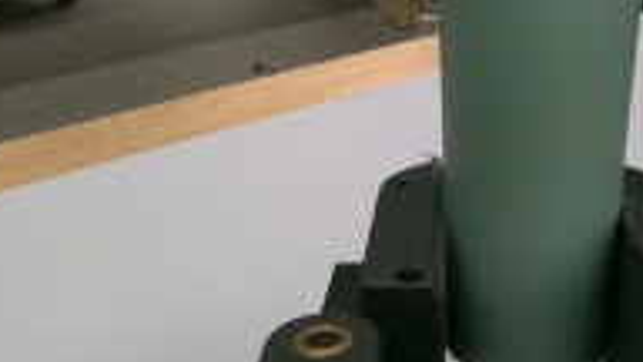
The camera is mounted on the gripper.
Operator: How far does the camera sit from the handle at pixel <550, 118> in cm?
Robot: 7.6 cm.
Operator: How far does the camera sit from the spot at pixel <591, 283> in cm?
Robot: 8.6 cm.
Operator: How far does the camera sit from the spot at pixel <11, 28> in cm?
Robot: 179.5 cm.
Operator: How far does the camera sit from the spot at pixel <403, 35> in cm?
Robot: 179.0 cm.
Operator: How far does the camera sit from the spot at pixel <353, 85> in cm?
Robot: 56.6 cm.
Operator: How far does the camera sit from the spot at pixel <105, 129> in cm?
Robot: 52.5 cm.
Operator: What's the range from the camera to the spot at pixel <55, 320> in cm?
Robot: 37.5 cm.
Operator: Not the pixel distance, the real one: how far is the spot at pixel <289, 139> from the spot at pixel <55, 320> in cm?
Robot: 18.2 cm.
